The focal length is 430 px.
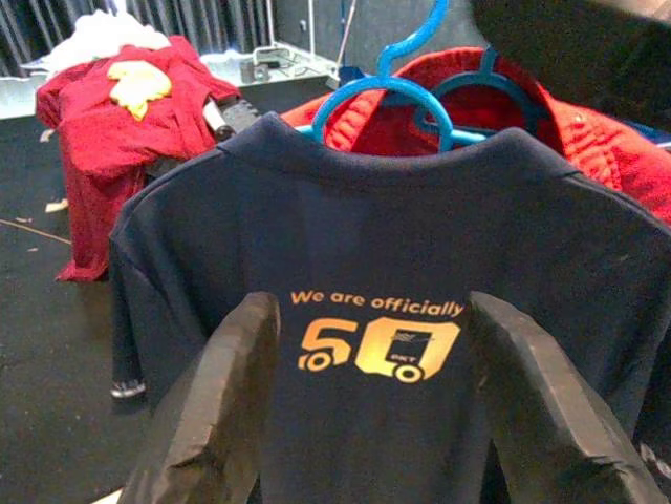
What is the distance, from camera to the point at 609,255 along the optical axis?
232 mm

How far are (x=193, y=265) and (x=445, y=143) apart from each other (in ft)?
0.550

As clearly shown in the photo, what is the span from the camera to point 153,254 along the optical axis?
259 mm

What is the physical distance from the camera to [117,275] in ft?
0.878

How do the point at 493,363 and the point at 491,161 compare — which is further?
the point at 491,161

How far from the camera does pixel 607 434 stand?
6.3 centimetres

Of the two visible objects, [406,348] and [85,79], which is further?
[85,79]

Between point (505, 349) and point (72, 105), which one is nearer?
point (505, 349)

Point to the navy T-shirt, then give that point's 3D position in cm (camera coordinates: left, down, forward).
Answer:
(367,210), at (-1.7, -2.3, 24.4)

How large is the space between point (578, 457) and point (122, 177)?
4.043 feet

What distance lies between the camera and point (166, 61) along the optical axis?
133.1cm

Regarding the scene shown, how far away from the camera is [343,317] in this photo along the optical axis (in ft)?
0.948

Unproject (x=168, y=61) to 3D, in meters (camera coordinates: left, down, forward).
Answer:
(0.534, -0.597, 1.335)

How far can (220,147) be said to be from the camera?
23.7 cm

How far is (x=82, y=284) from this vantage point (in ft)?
4.239

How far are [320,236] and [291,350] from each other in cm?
9.4

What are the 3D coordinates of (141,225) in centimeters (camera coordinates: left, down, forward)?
(11.6, -1.5, 25.1)

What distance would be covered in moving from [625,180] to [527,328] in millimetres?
191
